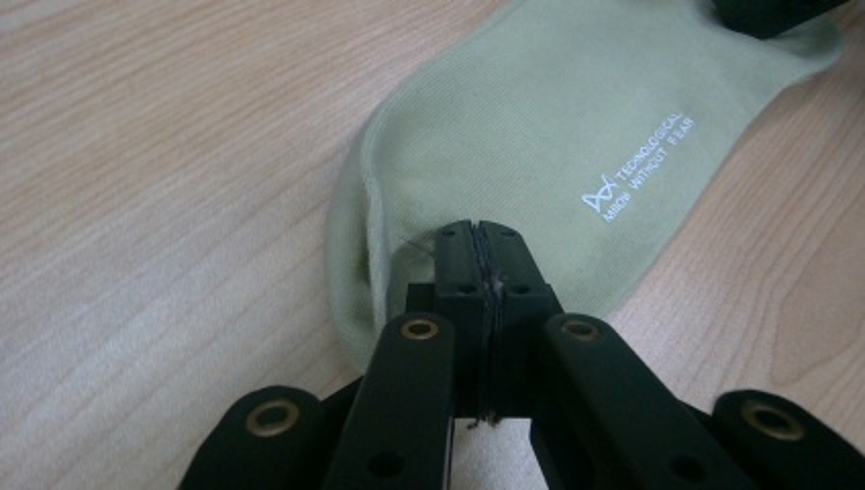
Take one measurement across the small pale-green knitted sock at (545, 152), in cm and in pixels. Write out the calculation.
Real size ≈ 7.5 cm
Endpoints: (439, 58), (658, 252)
Size in the image = √((658 - 439)² + (252 - 58)²) = 293 px
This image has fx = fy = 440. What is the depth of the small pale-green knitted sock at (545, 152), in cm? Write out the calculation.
Depth = focal length · real size / size in the image = 440 · 7.5 / 293 = 11.3 cm
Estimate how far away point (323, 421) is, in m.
0.060
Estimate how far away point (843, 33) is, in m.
0.165
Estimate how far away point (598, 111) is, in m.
0.120
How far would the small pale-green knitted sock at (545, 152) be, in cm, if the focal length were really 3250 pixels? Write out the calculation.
Depth = focal length · real size / size in the image = 3250 · 7.5 / 293 = 83.2 cm
